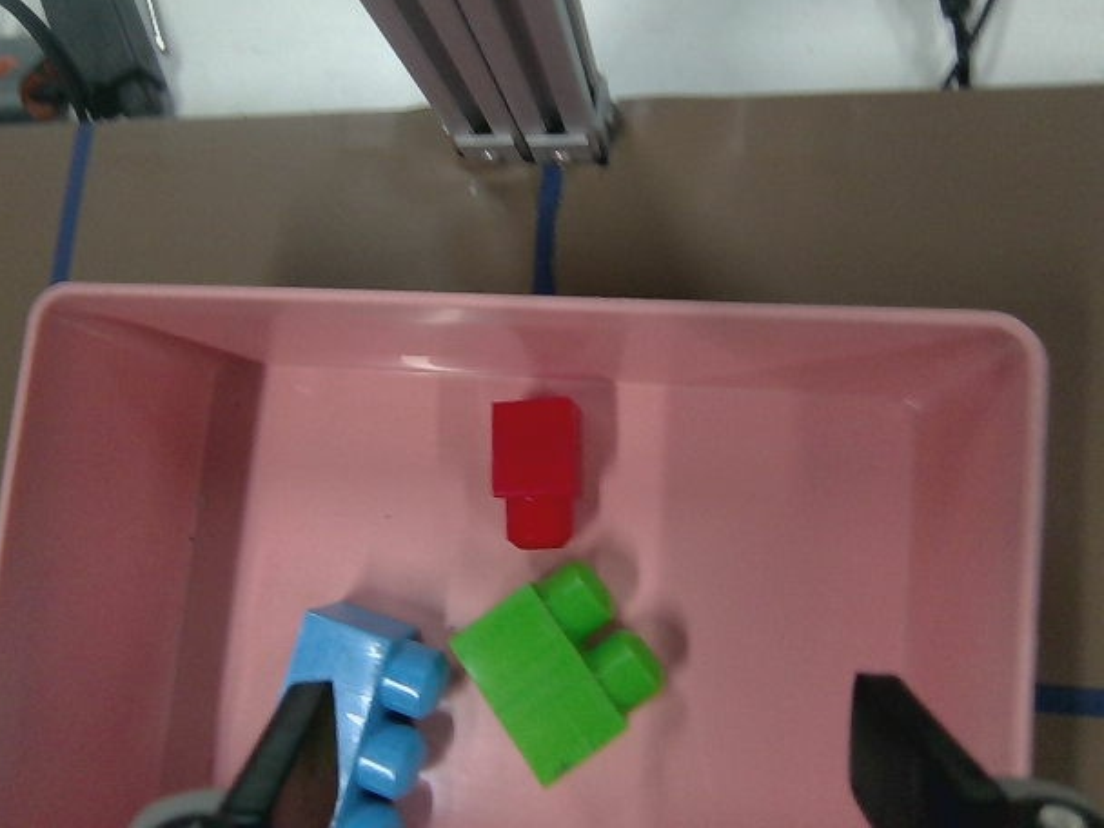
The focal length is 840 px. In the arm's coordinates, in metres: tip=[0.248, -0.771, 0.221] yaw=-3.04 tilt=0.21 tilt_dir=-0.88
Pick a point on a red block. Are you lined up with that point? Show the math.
Red block: pixel (532, 433)
Going straight down, the gripper lands at: (613, 558)
Gap right in the image ≈ -0.029 m
Gap up in the image ≈ 0.053 m
Image right, in the arm's axes = (cos(yaw), sin(yaw)) = (cos(-3.04), sin(-3.04)) = (-0.995, -0.101)
Image up, in the arm's axes = (-sin(yaw), cos(yaw)) = (0.101, -0.995)
Move = gap right * image right + gap up * image up = -0.029 * (-0.995, -0.101) + 0.053 * (0.101, -0.995) = (0.034, -0.050) m
New position = tip + move = (0.248, -0.771) + (0.034, -0.050) = (0.282, -0.821) m
Length of the move = sqrt(0.034^2 + (-0.050)^2) = 0.060 m
Lined up (within 0.02 m)? 0.060 >= 0.02, so no
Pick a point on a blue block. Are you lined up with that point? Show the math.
Blue block: pixel (387, 678)
Going straight down, the gripper lands at: (613, 558)
Gap right in the image ≈ -0.089 m
Gap up in the image ≈ -0.043 m
Image right, in the arm's axes = (cos(yaw), sin(yaw)) = (cos(-3.04), sin(-3.04)) = (-0.995, -0.101)
Image up, in the arm's axes = (-sin(yaw), cos(yaw)) = (0.101, -0.995)
Move = gap right * image right + gap up * image up = -0.089 * (-0.995, -0.101) + (-0.043) * (0.101, -0.995) = (0.084, 0.052) m
New position = tip + move = (0.248, -0.771) + (0.084, 0.052) = (0.332, -0.719) m
Length of the move = sqrt(0.084^2 + 0.052^2) = 0.099 m
Lined up (within 0.02 m)? 0.099 >= 0.02, so no
